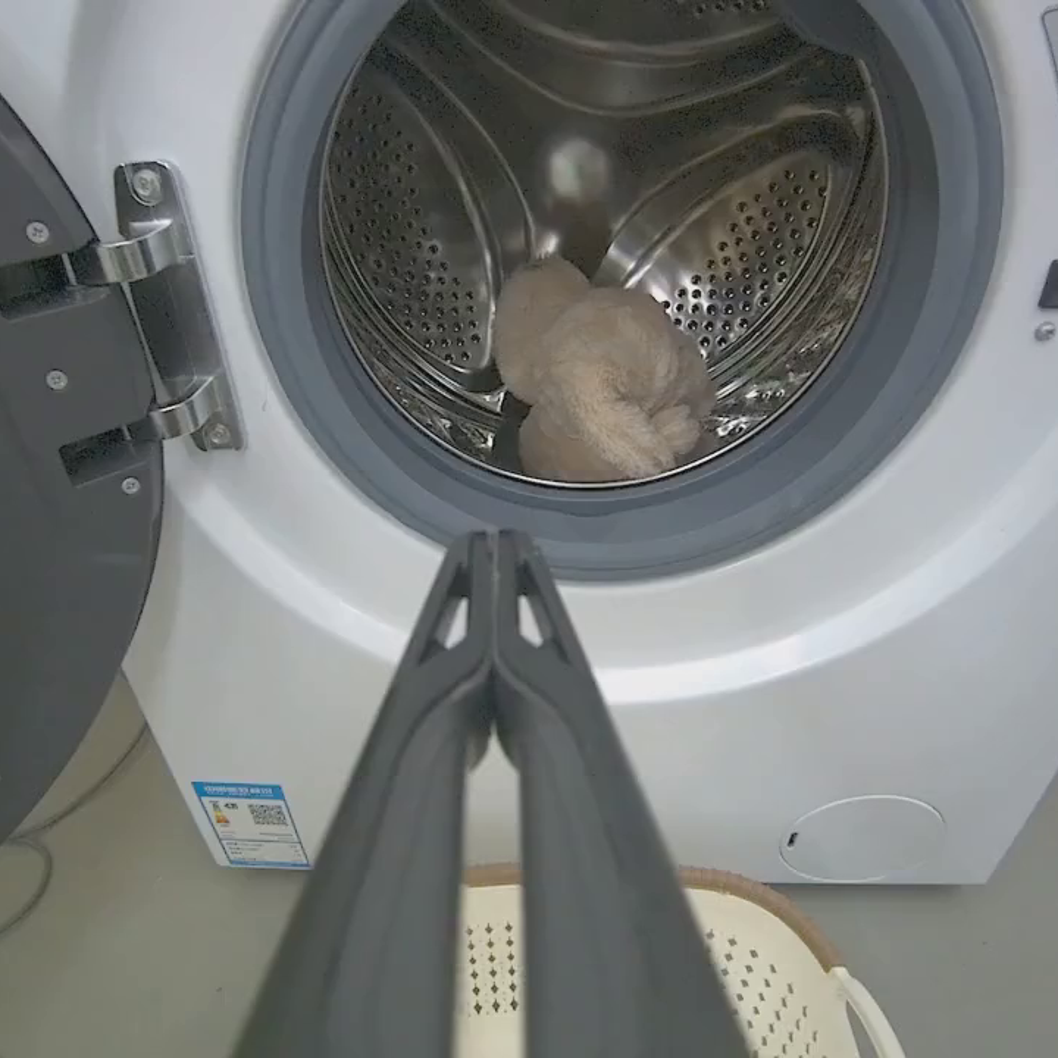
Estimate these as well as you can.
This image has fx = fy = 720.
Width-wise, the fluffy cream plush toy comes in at 5.3 inches.
